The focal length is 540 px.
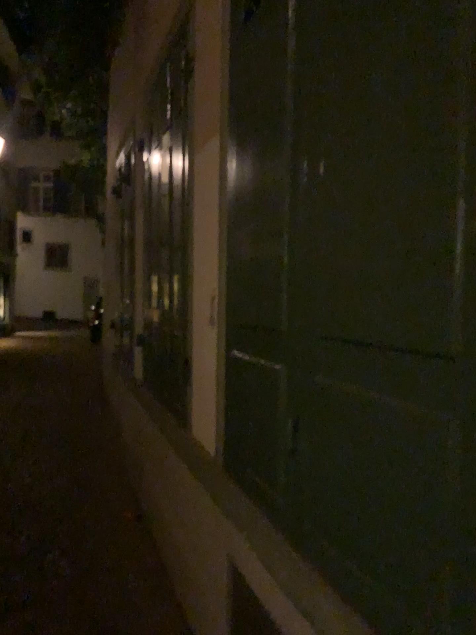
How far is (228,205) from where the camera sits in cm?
203

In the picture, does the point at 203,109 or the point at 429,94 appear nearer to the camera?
the point at 429,94

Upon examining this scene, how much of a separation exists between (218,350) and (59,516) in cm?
225

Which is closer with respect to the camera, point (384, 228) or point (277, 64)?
point (384, 228)

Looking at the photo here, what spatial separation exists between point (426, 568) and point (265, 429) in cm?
76

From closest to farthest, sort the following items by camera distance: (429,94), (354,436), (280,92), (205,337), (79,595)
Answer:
1. (429,94)
2. (354,436)
3. (280,92)
4. (205,337)
5. (79,595)

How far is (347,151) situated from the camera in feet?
3.91

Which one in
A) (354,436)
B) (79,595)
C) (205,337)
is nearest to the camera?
(354,436)

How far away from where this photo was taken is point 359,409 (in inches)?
45.0

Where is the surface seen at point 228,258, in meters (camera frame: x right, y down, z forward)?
(-0.03, -0.20, 2.03)

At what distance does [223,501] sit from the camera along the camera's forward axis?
80.7 inches

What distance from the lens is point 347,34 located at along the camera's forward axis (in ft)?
3.93

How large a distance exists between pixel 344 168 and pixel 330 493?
0.75 metres

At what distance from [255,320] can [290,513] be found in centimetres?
60

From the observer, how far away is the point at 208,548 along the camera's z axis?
7.35ft

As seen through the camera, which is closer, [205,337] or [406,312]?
[406,312]

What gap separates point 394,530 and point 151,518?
8.60 feet

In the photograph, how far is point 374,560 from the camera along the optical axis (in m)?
1.08

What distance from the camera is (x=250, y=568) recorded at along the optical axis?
178cm

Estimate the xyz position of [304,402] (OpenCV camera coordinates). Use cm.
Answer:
(18, 24, 139)

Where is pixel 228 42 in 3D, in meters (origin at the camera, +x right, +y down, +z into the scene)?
(-0.03, -1.03, 2.06)

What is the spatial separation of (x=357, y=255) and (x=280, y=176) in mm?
512

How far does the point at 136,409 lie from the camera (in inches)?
173
